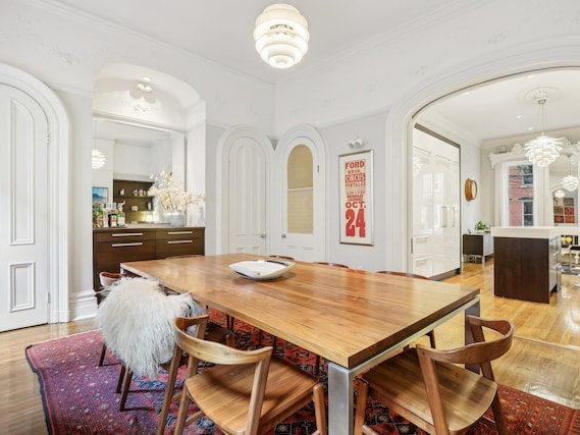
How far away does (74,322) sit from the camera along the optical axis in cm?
331

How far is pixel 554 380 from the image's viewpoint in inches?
79.1

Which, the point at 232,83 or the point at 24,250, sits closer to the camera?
the point at 24,250

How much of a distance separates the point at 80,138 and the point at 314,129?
2857mm

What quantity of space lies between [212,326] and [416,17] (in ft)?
12.1

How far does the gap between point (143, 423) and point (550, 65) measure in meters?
4.01

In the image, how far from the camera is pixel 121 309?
1.47 meters

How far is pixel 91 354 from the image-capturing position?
253 centimetres

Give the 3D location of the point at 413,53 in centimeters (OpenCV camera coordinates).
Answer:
(141, -187, 340)

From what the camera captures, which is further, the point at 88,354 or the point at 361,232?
the point at 361,232

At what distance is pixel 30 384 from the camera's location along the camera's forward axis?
2114 millimetres

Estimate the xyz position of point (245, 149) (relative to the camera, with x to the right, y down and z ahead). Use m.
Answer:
(-0.68, -1.06, 4.73)

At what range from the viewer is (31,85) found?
3.11 meters

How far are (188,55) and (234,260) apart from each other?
10.1ft

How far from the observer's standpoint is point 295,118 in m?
4.79

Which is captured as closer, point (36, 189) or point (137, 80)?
point (36, 189)

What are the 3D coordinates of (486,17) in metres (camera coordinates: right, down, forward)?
(1.90, -1.92, 2.84)

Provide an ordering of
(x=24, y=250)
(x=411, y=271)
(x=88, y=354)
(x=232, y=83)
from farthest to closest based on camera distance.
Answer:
(x=232, y=83), (x=411, y=271), (x=24, y=250), (x=88, y=354)

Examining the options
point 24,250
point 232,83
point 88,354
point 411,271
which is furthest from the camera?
point 232,83

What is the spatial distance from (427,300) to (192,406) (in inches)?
59.0

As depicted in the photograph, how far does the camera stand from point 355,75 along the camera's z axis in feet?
13.1

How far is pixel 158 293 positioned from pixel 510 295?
455 cm

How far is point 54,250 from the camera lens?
3.24 metres
